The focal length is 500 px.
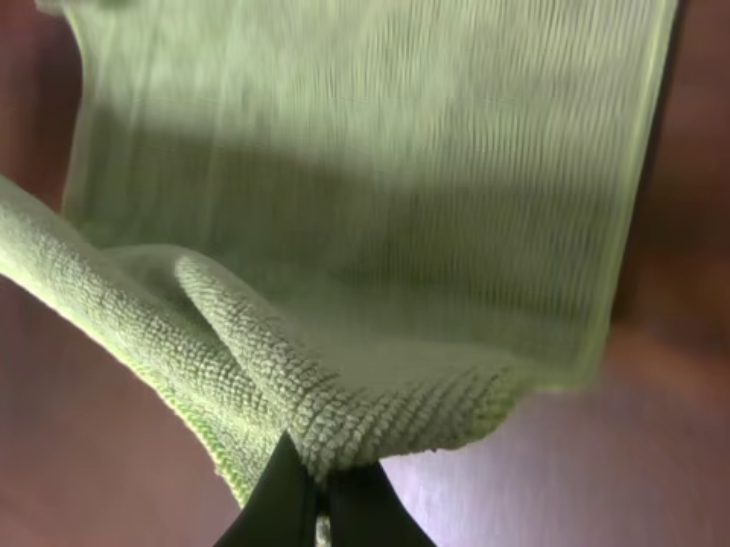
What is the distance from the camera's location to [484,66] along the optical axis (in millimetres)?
164

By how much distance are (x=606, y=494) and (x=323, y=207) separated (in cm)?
13.2

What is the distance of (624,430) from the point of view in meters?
0.140

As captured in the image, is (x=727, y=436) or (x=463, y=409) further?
(x=727, y=436)

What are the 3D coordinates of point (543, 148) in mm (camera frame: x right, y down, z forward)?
(53, -38, 154)

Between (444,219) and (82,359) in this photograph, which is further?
(82,359)

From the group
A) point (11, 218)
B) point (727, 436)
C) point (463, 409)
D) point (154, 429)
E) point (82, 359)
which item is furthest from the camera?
point (82, 359)

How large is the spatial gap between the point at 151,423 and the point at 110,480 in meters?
0.051

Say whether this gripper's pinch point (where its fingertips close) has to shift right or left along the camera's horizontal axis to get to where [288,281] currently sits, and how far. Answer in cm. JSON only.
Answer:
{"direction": "left", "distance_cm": 2.2}

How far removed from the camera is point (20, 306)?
322mm

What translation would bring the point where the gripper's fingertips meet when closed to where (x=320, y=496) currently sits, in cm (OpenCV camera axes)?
(0.3, -0.4, -2.7)

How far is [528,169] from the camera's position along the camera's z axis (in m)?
0.156

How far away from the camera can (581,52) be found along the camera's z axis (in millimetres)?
150

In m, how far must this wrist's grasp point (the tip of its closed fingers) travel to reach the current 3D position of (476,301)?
0.085

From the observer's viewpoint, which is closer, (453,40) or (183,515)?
(453,40)

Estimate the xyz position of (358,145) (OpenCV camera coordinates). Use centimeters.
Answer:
(-0.3, -4.9, 18.8)

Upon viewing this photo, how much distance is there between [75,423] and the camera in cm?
27.8

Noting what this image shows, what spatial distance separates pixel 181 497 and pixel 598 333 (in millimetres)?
194

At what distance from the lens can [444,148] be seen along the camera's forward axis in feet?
0.556

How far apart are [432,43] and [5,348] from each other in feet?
1.151

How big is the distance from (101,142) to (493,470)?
270 millimetres

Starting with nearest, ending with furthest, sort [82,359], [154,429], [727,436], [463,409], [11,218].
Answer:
1. [463,409]
2. [727,436]
3. [11,218]
4. [154,429]
5. [82,359]

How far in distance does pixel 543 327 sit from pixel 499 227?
0.033 metres

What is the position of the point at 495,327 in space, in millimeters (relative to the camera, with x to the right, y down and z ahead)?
(40, 17, 159)

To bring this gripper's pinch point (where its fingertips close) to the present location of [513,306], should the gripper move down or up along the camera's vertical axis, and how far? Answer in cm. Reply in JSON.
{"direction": "up", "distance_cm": 2.4}

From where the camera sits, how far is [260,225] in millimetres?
212

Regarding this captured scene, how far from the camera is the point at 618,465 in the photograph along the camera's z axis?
140mm
